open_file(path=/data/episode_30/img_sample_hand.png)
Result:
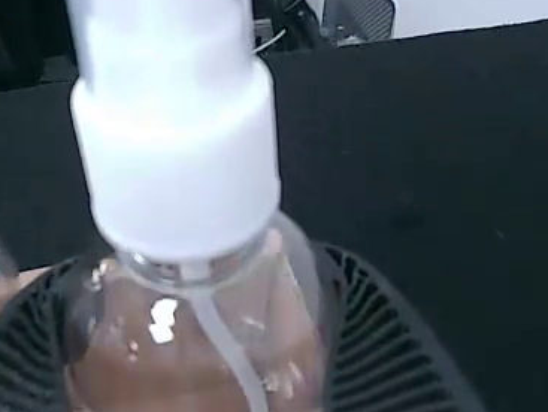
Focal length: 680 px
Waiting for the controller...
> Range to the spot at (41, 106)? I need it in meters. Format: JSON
{"answer_m": 0.268}
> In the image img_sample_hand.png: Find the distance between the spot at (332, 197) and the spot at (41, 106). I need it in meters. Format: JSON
{"answer_m": 0.124}
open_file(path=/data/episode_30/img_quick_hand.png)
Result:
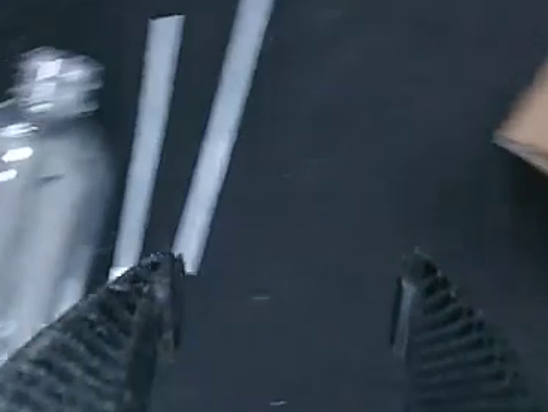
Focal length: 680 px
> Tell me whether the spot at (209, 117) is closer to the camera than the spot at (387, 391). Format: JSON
{"answer": true}
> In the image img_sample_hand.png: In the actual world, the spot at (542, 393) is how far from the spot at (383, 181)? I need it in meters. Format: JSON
{"answer_m": 0.086}
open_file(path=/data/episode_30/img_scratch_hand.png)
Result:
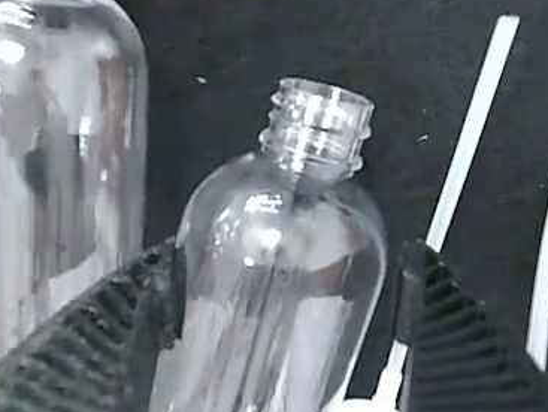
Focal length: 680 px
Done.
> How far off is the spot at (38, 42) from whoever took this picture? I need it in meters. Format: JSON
{"answer_m": 0.122}
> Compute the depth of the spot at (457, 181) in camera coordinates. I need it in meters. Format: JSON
{"answer_m": 0.149}
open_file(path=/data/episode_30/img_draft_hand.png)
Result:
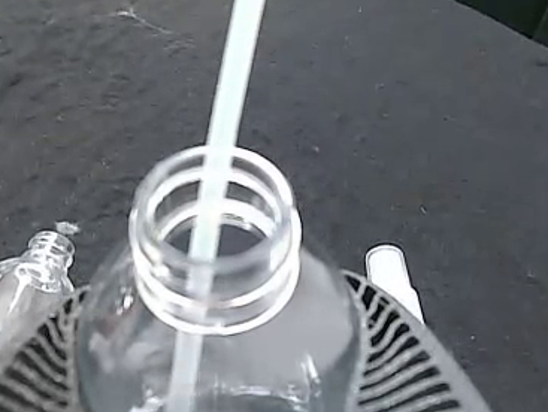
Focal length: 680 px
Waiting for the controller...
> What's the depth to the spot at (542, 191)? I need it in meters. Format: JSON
{"answer_m": 0.367}
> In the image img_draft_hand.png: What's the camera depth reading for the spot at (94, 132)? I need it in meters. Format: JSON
{"answer_m": 0.366}
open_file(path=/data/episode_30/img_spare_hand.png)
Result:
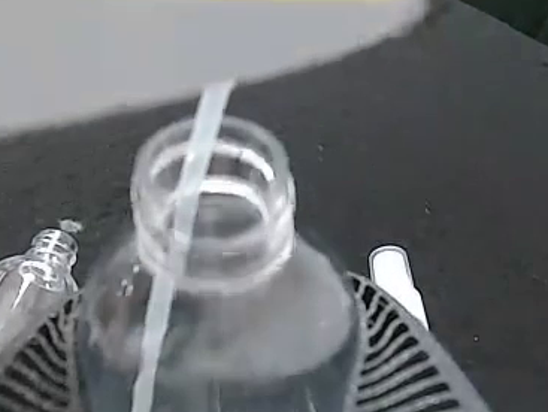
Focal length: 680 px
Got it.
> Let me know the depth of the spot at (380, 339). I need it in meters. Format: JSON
{"answer_m": 0.108}
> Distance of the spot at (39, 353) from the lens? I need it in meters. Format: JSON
{"answer_m": 0.103}
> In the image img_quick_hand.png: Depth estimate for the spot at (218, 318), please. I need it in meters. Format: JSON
{"answer_m": 0.222}
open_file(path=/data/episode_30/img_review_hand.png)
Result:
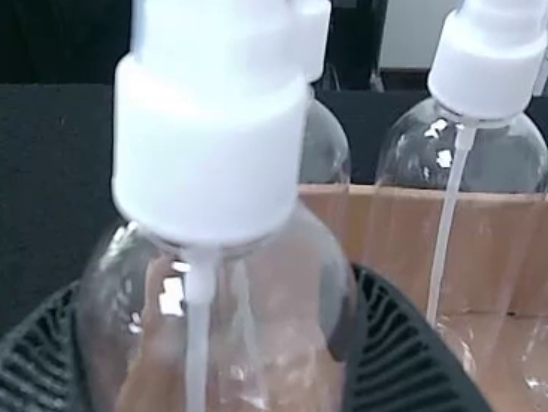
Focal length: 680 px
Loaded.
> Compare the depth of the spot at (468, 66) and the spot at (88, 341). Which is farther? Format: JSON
{"answer": "spot at (468, 66)"}
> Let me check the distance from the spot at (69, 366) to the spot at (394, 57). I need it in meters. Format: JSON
{"answer_m": 1.799}
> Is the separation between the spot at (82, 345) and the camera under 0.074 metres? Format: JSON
{"answer": false}
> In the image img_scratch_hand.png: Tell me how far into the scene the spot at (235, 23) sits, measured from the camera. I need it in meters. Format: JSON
{"answer_m": 0.140}
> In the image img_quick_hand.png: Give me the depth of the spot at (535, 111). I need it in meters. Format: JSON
{"answer_m": 0.201}
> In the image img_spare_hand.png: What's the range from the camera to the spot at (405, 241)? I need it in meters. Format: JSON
{"answer_m": 0.326}
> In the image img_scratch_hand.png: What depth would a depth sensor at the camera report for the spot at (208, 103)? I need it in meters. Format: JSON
{"answer_m": 0.146}
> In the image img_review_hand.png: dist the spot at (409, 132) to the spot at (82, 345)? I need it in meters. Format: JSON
{"answer_m": 0.106}
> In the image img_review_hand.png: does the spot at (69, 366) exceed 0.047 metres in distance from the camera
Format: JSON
{"answer": true}
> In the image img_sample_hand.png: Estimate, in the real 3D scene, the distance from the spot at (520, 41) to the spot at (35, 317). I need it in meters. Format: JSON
{"answer_m": 0.258}
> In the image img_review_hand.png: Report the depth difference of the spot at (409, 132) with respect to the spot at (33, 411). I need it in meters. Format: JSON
{"answer_m": 0.087}
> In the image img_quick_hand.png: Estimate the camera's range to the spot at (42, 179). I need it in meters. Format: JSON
{"answer_m": 0.198}
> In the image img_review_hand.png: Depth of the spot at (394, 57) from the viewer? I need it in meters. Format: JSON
{"answer_m": 1.815}
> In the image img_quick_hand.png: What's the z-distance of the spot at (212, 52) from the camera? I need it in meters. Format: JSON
{"answer_m": 0.198}
